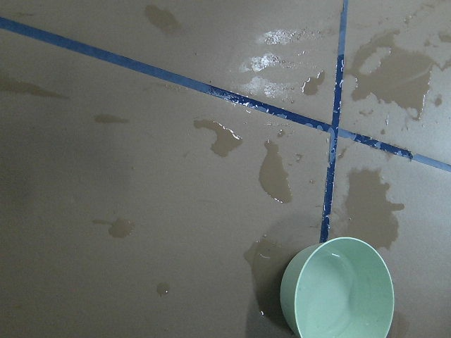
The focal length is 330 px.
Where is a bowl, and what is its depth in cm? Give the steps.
Location: (337, 295)
Edge pixels: (280, 287), (392, 287)
Size in pixels = 392 - 280 = 112 px
True size ~ 11.8 cm
Depth = focal length * true size / size in pixels = 330 * 11.8 / 112 = 34.8 cm
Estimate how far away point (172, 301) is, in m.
0.294
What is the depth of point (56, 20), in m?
0.286
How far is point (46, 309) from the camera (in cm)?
25.7
